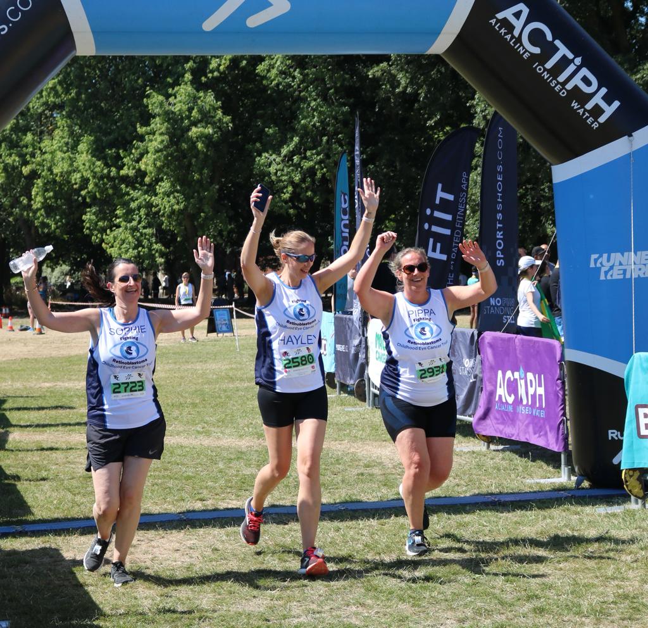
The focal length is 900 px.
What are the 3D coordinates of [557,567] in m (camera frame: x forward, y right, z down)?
(5.55, 1.43, 1.56)

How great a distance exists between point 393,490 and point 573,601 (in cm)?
305

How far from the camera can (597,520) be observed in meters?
6.63

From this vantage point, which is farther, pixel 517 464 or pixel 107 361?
pixel 517 464

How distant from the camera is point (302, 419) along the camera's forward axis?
18.4 feet

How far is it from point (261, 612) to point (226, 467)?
4.20 meters

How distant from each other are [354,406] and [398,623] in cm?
861

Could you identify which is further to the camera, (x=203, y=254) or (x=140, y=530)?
(x=140, y=530)

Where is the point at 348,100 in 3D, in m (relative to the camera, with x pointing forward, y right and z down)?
(34.28, 0.95, -8.11)

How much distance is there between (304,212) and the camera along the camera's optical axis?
130ft

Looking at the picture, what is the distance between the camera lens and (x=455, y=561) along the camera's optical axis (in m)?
5.73

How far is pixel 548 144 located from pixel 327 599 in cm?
419

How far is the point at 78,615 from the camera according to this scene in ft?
15.8

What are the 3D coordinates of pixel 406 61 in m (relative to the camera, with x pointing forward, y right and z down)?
(28.97, 2.65, -8.09)

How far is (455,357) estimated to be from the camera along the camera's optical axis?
416 inches

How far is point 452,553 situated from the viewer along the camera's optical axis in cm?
592

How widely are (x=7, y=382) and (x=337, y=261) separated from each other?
1256 centimetres

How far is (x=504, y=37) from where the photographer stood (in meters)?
6.96

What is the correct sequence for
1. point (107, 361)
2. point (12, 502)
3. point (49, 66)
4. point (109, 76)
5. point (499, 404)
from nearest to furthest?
1. point (107, 361)
2. point (49, 66)
3. point (12, 502)
4. point (499, 404)
5. point (109, 76)

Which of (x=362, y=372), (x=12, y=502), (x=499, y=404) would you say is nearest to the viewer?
(x=12, y=502)

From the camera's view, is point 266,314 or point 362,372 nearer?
point 266,314

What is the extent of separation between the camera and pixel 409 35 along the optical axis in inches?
270

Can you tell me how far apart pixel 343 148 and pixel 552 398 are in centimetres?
2719
